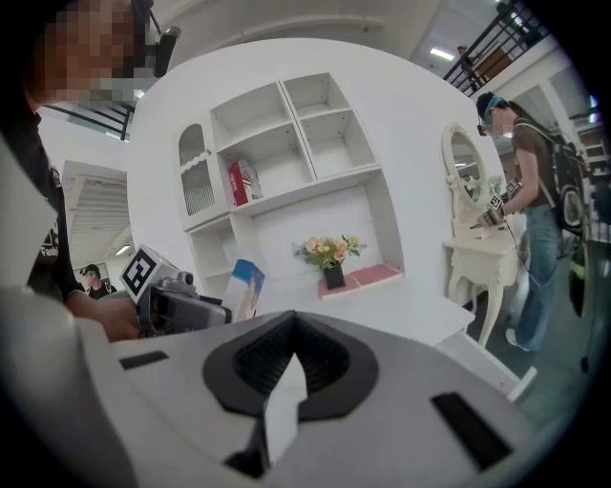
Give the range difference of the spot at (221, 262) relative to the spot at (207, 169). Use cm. The spot at (221, 262) is farther by 26.0 centimetres.
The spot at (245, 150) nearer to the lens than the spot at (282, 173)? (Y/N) Y
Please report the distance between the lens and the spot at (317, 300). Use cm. That's 65.5 centimetres.
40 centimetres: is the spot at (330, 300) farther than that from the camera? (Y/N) Y
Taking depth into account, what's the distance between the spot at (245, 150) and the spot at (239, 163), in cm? About 8.3 centimetres apart.
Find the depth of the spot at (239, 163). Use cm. I'd estimate 64.4 centimetres.
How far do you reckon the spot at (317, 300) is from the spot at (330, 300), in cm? The distance is about 6.6 centimetres.
